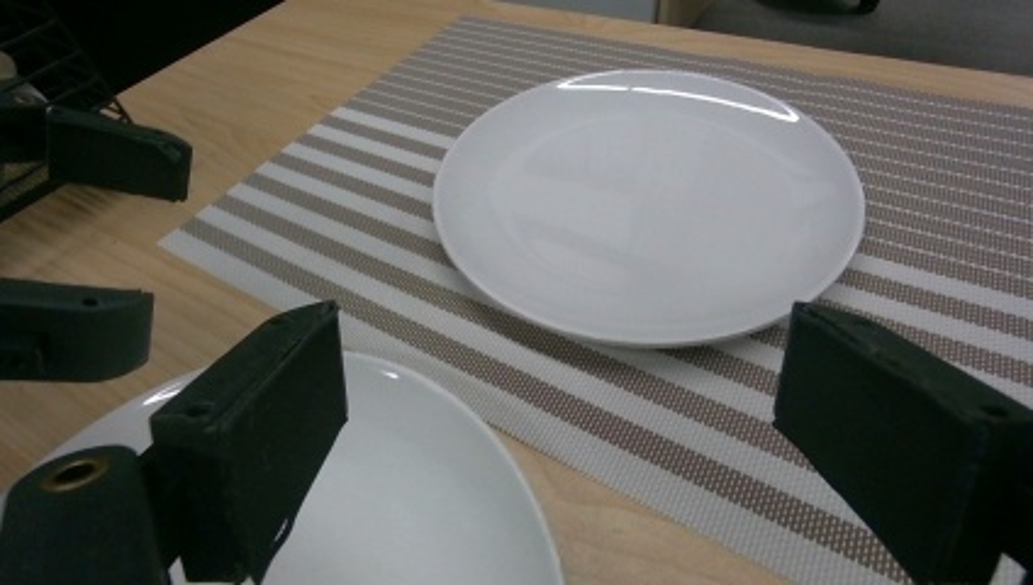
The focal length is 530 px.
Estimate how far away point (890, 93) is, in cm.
31.1
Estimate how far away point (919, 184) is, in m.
0.262
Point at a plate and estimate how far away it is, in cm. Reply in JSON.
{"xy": [651, 198], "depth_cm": 26.8}
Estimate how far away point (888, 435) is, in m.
0.071
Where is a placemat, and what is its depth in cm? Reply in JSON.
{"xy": [651, 418], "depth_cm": 19.8}
